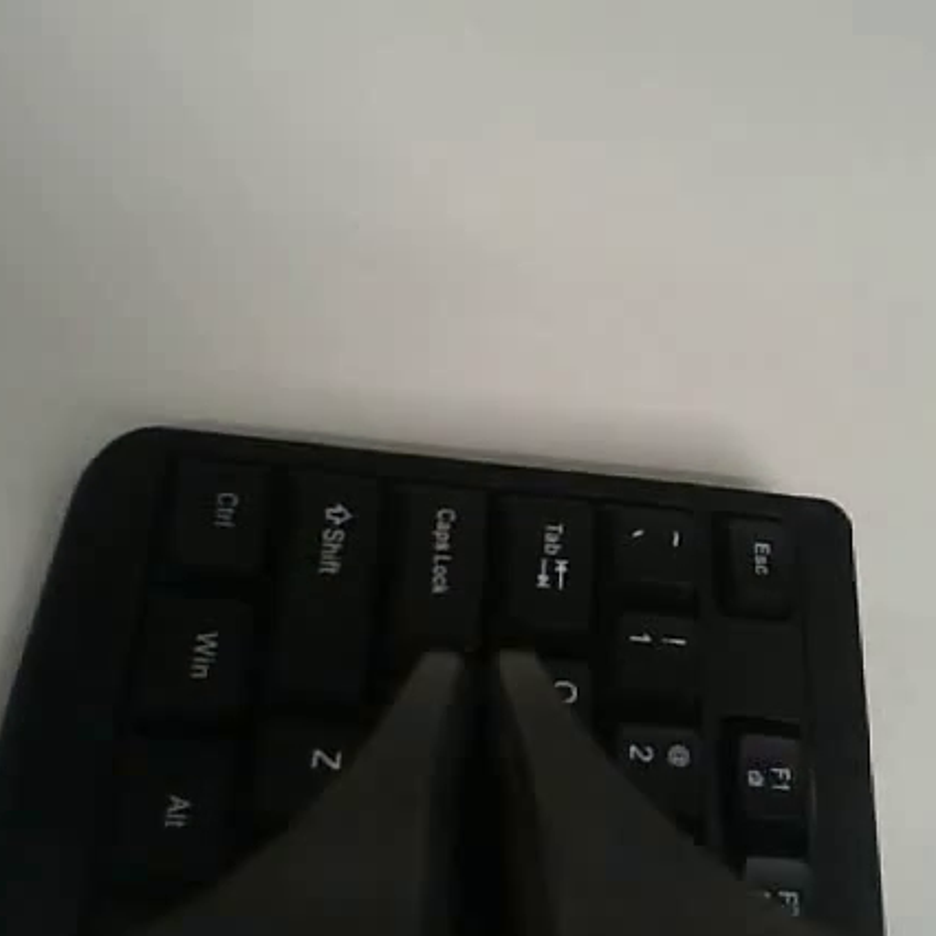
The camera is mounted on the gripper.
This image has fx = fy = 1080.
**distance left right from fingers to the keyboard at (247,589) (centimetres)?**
My estimate is 3.7 centimetres left.

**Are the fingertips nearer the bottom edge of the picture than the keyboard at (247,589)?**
Yes.

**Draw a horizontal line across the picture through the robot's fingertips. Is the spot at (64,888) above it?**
No.

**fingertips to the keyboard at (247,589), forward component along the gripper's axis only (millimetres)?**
Looks like 61 millimetres.

